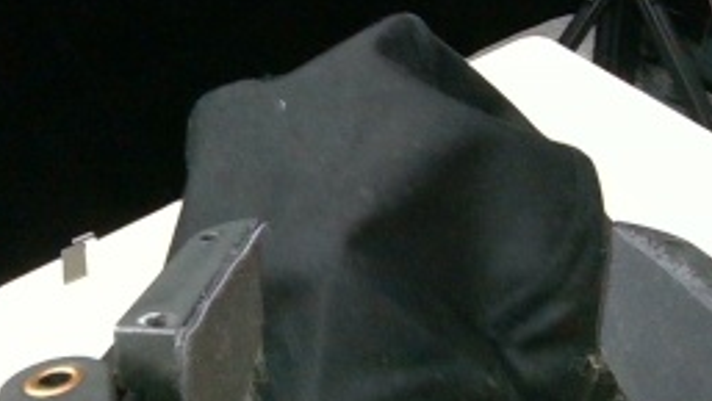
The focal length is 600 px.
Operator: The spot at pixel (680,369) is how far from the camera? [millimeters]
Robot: About 78 millimetres from the camera.
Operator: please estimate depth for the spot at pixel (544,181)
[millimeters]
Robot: Approximately 181 millimetres.
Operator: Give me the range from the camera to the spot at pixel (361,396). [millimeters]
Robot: Depth: 155 millimetres.
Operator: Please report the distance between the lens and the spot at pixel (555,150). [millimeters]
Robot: It's about 188 millimetres away.
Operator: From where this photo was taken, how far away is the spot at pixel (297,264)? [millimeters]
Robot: That's 158 millimetres.
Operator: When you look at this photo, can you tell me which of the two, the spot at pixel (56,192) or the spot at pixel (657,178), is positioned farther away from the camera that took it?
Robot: Farther: the spot at pixel (56,192)
